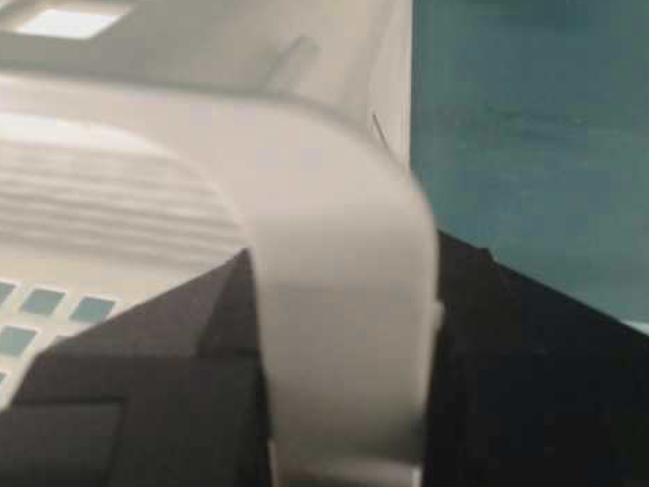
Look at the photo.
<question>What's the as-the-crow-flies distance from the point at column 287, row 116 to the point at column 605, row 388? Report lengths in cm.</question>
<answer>Estimated: 4.3cm.</answer>
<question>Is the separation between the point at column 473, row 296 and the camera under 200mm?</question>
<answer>Yep</answer>
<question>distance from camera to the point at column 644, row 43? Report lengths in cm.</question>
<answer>18.0cm, roughly.</answer>
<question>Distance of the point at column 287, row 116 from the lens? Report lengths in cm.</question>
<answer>That's 8.4cm.</answer>
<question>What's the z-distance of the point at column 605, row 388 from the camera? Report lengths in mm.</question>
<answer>Estimated at 92mm.</answer>
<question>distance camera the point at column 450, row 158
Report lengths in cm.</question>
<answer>20.9cm or so.</answer>
